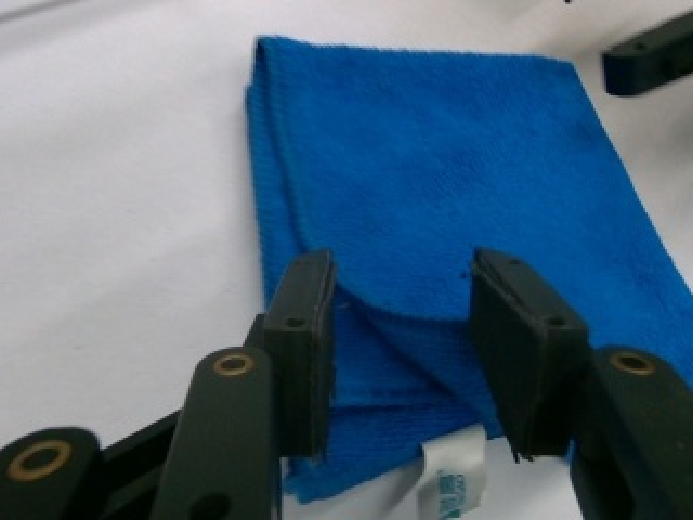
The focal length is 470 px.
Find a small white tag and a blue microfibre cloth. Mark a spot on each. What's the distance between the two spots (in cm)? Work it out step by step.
Small white tag: at (453, 479), depth ≈ 13.2 cm
Blue microfibre cloth: at (434, 154), depth ≈ 18.6 cm
Difference in the image plane ≈ 10.4 cm
Depth difference = 18.6 - 13.2 = 5.4 cm
Total distance = sqrt(difference in the image plane^2 + depth difference^2) = sqrt(10.4^2 + 5.4^2) = 11.7 cm
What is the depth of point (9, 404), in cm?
12.7
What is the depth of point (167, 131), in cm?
17.1
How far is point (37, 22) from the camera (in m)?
0.18
